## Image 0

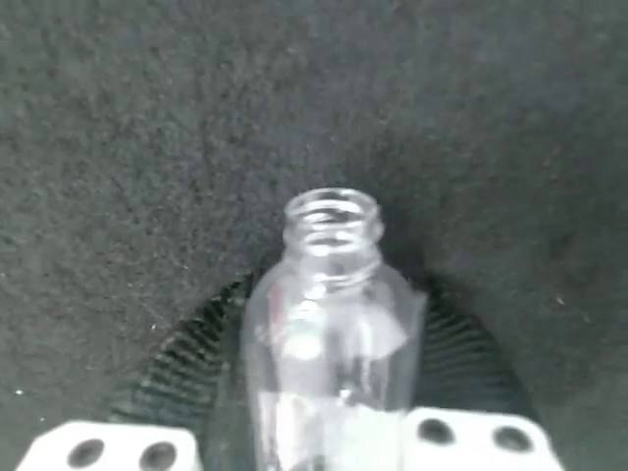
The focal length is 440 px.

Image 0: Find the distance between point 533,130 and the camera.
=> 105 mm
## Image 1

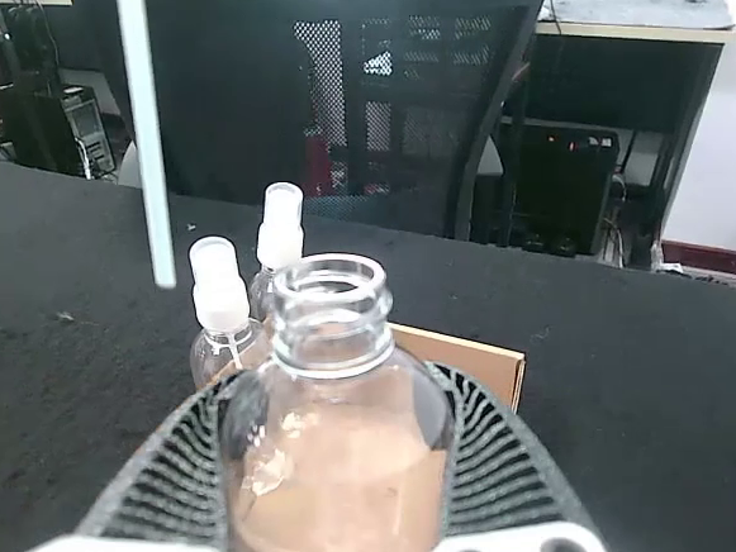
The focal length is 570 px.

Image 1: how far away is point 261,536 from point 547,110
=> 1843 mm
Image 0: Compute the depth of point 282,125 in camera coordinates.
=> 107 mm
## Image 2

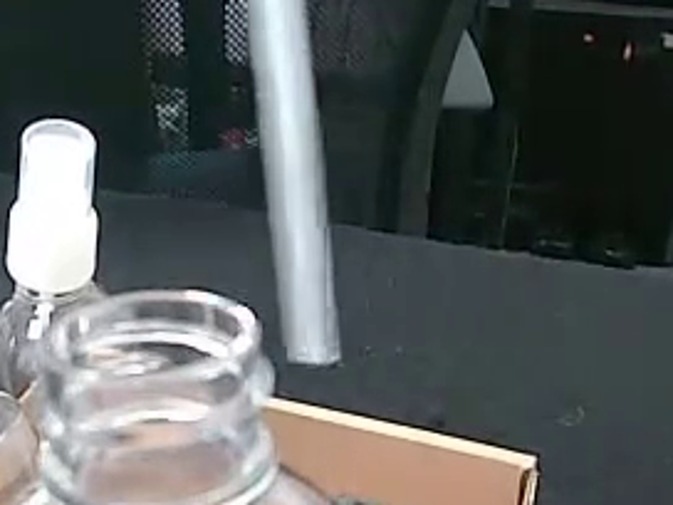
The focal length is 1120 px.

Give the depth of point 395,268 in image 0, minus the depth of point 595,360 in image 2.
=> -278 mm
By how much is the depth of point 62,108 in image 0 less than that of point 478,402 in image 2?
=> 283 mm
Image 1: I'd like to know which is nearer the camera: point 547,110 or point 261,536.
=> point 261,536
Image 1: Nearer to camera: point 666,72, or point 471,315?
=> point 471,315
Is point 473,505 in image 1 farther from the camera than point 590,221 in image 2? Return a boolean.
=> false
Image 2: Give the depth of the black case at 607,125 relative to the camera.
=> 1816 mm
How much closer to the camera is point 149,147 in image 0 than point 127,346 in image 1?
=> 277 mm
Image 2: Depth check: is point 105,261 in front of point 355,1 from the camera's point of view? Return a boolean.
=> true
